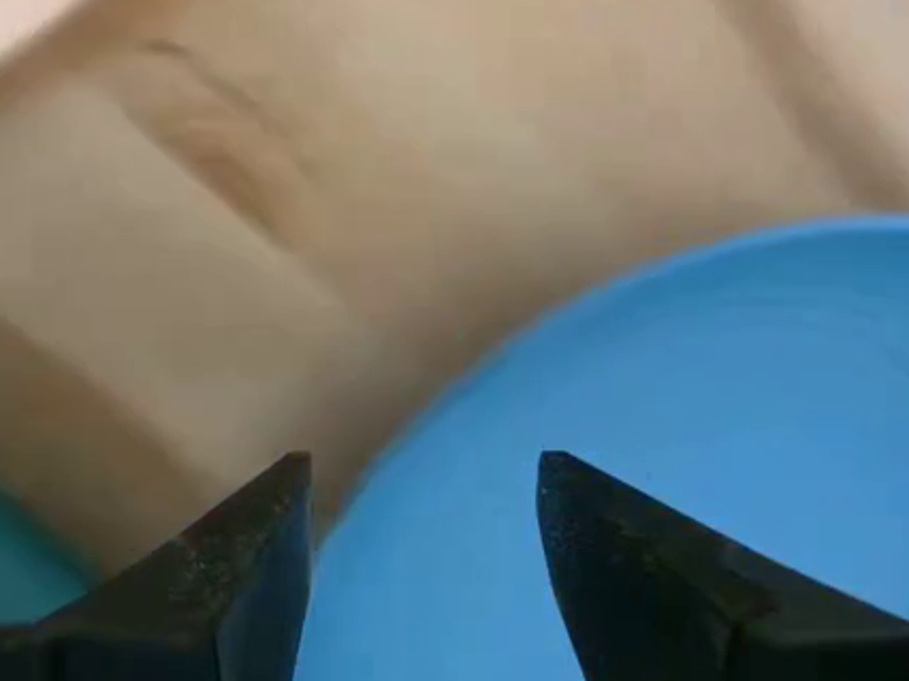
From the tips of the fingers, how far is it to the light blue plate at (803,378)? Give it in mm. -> 92
